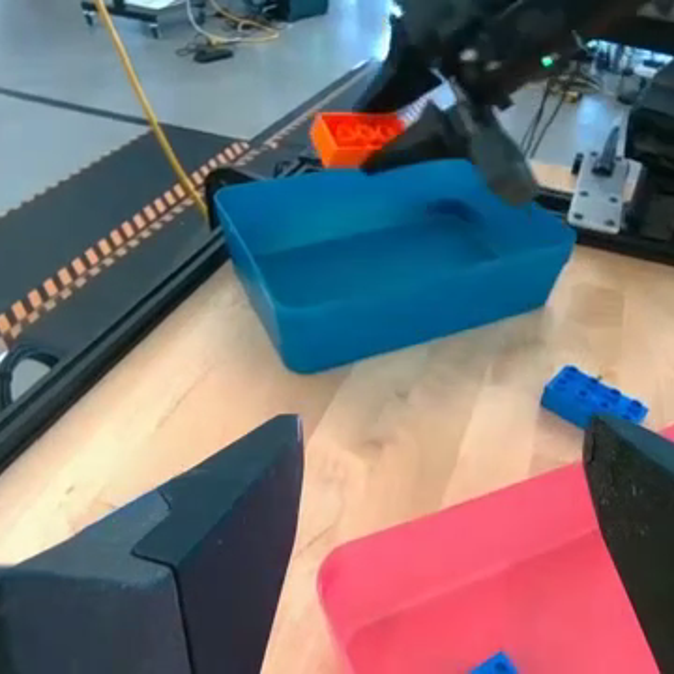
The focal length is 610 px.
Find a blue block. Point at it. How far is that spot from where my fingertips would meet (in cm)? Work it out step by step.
Where the fingertips would meet: pixel (443, 449), depth ~ 11.0 cm
Blue block: pixel (579, 399), depth ~ 40.9 cm
Ahead = object depth - fingertip depth = 40.9 - 11.0 = 29.9 cm
Right of the fingertips ~ 12.0 cm
Down from the fingertips ~ 1.9 cm
Distance = sqrt(ahead**2 + right**2 + down**2) = sqrt(29.9**2 + 12.0**2 + 1.9**2) = 32.3 cm
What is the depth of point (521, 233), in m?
0.539
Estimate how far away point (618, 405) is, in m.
0.405
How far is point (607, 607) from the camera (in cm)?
32.0
